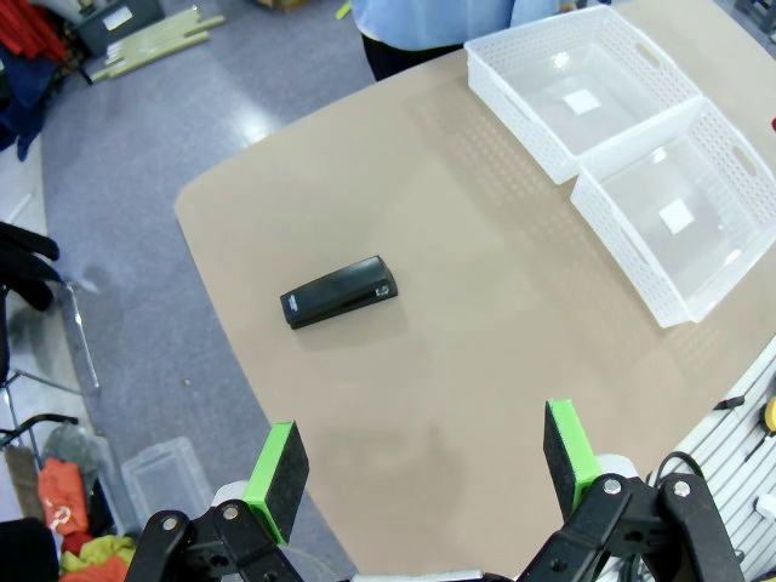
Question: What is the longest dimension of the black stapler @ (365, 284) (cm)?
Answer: 11.4 centimeters.

